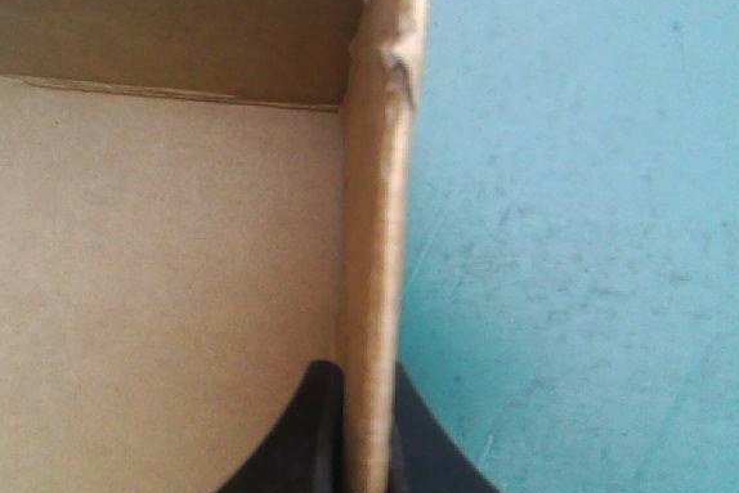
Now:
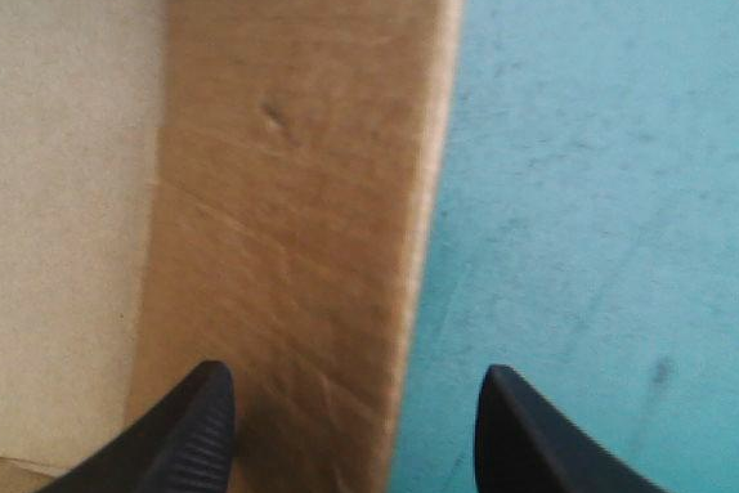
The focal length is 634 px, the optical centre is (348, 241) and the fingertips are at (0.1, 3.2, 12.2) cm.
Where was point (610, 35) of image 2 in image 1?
[625, 170]
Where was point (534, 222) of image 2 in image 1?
[561, 381]
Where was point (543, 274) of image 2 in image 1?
[578, 441]
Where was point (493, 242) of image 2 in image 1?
[517, 408]
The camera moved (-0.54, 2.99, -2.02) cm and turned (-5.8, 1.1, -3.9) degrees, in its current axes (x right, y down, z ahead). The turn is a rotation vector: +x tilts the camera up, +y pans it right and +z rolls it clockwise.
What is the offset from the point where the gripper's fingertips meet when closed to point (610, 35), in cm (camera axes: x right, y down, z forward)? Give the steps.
Same point in image 1: (625, 170)
Lens distortion: small
Without the rotation = (625, 170) rotated by (5.8, -1.1, 3.9) degrees = (621, 124)
Disparity in y = 124 - 35 = 89 px
Pixels from centre = 124 - 241 = -117 px
Depth = (focal length · move down - pixels from centre · move ahead) / disparity = (634 · 2.99 - (-117) · (-2.02)) / 89 = (1895.66 - 236.34) / 89 = 1659.32 / 89 = 18.6 cm
Right of the camera = (x - centre x) · depth / focal length = (610 - 348) · 18.6 / 634 = 7.7 cm
Down from the camera = (y - centre y) · depth / focal length = (35 - 241) · 18.6 / 634 = -6.0 cm
From the fingertips = (right, down, depth) - fingertips = (7.7, -6.0, 18.6) - (0.1, 3.2, 12.2) = (7.6, -9.2, 6.4) cm
Between the fingers? no
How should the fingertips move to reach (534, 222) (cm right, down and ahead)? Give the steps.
Same point in image 1: (561, 381)
Lens distortion: small
Without the rotation = (561, 381) rotated by (5.8, -1.1, 3.9) degrees = (536, 328)
Disparity in y = 328 - 222 = 106 px
Pixels from centre = 328 - 241 = 87 px
Depth = (focal length · move down - pixels from centre · move ahead) / disparity = (634 · 2.99 - 87 · (-2.02)) / 106 = (1895.66 - (-175.74)) / 106 = 2071.4 / 106 = 19.5 cm
Right of the camera = (x - centre x) · depth / focal length = (534 - 348) · 19.5 / 634 = 5.7 cm
Down from the camera = (y - centre y) · depth / focal length = (222 - 241) · 19.5 / 634 = -0.6 cm
From the fingertips = (right, down, depth) - fingertips = (5.7, -0.6, 19.5) - (0.1, 3.2, 12.2) = (5.6, -3.8, 7.3) cm
Between the fingers? no
